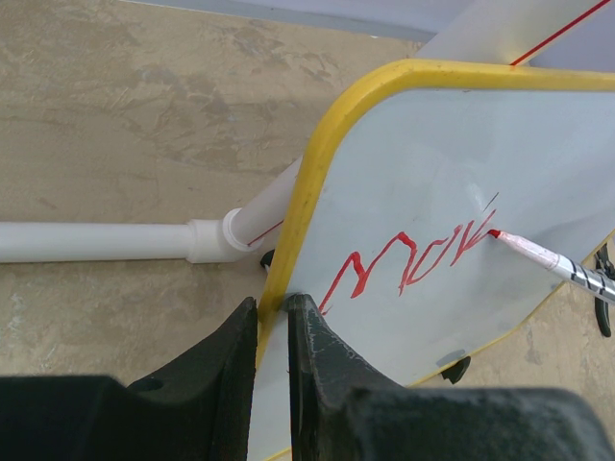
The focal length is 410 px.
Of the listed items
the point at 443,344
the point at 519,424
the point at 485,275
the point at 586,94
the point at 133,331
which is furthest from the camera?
the point at 443,344

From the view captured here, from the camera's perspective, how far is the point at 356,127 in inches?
4.12

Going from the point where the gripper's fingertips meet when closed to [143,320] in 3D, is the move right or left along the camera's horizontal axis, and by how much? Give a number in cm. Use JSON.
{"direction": "left", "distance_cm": 10.6}

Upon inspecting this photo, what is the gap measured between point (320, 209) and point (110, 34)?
0.33 metres

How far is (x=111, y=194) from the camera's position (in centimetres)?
30.7

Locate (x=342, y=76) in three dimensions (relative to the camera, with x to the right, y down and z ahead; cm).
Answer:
(4.1, -18.3, 49.3)

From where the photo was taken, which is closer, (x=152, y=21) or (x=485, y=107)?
(x=485, y=107)

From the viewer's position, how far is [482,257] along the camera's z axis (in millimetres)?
221

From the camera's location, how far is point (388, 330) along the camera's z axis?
8.79 inches

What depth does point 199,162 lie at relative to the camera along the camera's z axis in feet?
1.16

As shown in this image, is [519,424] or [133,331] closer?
[519,424]

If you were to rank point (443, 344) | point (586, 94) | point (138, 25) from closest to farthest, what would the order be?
point (586, 94), point (443, 344), point (138, 25)

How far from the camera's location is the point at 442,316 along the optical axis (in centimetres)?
25.8

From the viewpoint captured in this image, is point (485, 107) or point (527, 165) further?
point (527, 165)

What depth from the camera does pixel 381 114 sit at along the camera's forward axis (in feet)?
0.35

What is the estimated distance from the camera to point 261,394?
18.8 centimetres

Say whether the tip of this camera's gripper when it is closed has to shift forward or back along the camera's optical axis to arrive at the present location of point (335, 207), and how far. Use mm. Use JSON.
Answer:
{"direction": "back", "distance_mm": 24}

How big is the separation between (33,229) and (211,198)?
0.14 meters

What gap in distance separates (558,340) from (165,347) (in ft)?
1.66

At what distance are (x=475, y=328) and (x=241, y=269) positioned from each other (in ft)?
0.63

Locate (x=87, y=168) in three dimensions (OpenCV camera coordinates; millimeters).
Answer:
(-164, -46, 305)

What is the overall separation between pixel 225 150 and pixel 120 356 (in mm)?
193

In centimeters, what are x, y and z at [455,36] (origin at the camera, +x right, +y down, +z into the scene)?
(5.0, -6.5, 13.8)

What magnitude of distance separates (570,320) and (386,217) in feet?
1.84

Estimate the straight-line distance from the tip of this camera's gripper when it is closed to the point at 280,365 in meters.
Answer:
0.04

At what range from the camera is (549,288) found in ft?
1.18

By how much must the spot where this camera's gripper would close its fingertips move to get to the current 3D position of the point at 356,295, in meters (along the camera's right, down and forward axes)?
(0.031, 0.002, 0.025)
